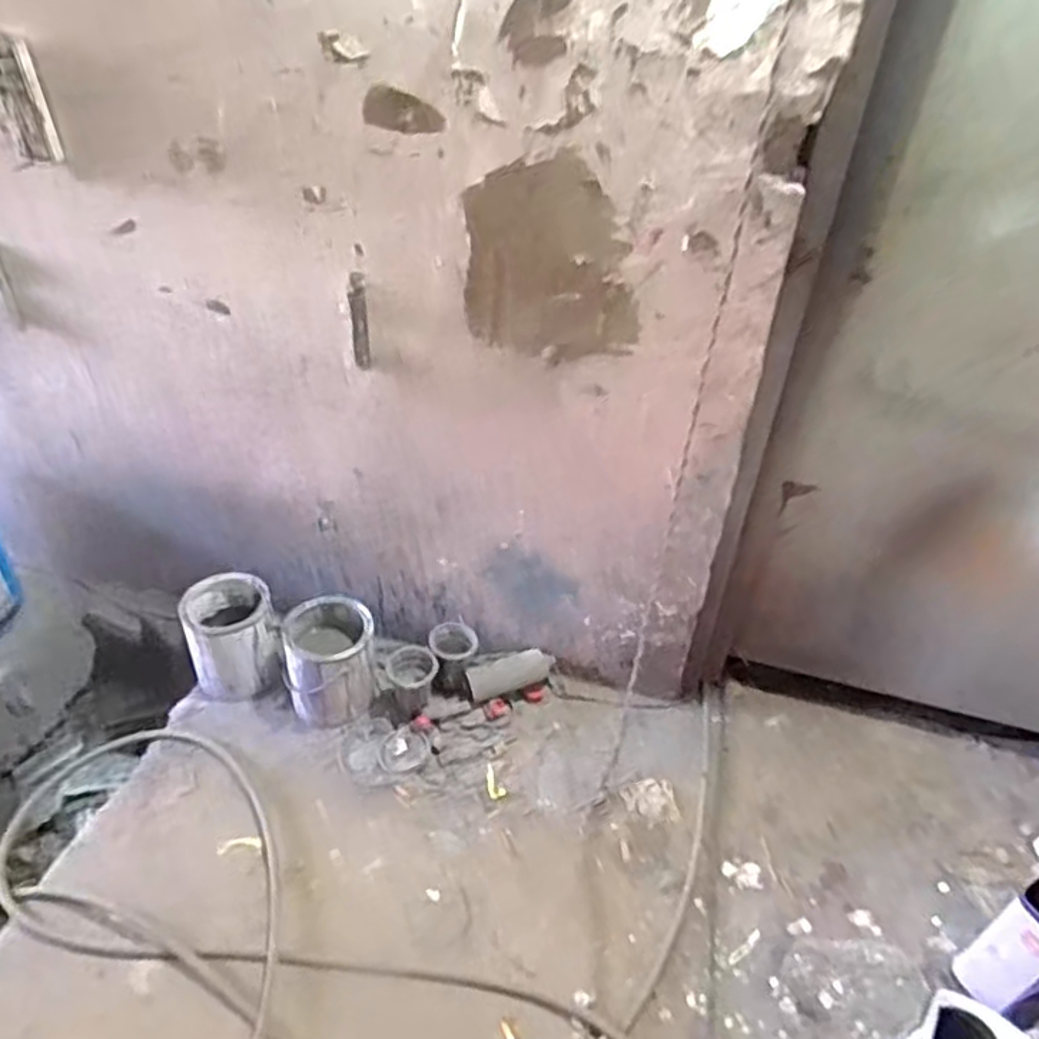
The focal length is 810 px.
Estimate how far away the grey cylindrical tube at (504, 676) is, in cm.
170.0
